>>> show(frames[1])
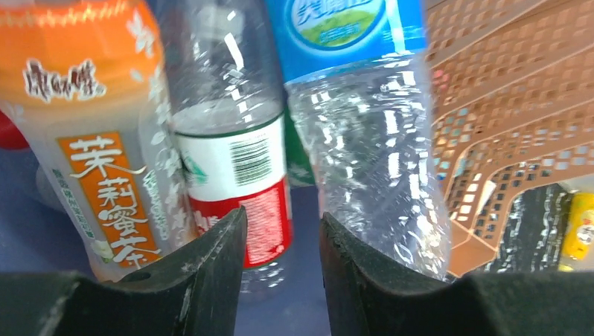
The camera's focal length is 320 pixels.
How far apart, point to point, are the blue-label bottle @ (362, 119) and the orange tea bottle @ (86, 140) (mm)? 114
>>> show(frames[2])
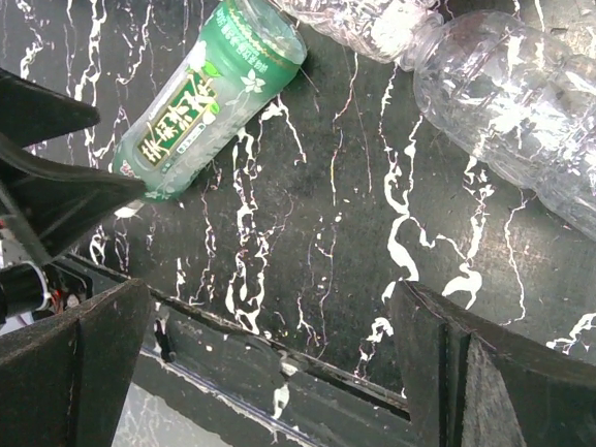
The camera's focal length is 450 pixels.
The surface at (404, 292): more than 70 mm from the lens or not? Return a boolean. True
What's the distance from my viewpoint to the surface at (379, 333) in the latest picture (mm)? 326
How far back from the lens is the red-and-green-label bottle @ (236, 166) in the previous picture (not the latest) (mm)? 162
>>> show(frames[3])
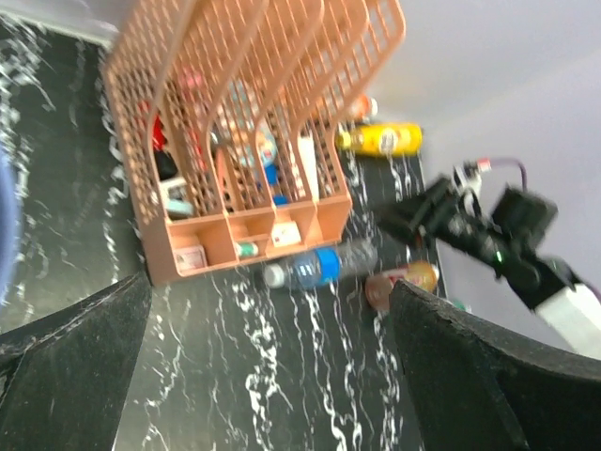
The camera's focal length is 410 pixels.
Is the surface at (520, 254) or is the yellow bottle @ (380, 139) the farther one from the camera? yellow bottle @ (380, 139)
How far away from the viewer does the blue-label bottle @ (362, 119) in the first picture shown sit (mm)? 149
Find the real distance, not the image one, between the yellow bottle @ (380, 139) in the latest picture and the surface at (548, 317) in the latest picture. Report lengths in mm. 457
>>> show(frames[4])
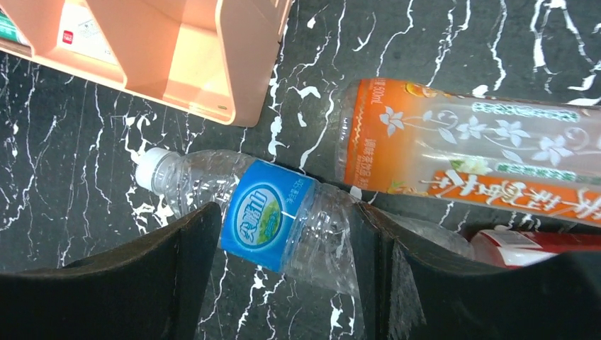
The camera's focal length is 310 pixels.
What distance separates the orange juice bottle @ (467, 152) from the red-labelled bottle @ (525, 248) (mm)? 61
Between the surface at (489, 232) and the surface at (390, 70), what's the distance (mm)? 121
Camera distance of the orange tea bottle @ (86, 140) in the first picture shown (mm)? 118
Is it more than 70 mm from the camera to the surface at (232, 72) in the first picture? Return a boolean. True
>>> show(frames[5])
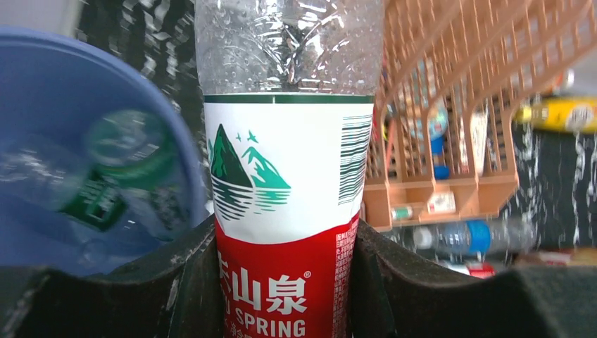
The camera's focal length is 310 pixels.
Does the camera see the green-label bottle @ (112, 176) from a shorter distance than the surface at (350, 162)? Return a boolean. False
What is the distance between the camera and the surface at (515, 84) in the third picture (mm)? 875
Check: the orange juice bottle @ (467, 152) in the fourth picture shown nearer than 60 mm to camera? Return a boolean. False
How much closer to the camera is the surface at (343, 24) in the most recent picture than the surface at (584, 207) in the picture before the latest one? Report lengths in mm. 66
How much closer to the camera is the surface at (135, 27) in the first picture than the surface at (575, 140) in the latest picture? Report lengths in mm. 539
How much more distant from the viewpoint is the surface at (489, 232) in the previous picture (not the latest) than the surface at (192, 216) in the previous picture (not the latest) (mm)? 65
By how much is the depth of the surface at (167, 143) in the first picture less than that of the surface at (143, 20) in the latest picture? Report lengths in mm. 341
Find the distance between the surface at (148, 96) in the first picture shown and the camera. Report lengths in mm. 124
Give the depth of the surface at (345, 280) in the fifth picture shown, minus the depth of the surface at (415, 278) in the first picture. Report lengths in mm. 29
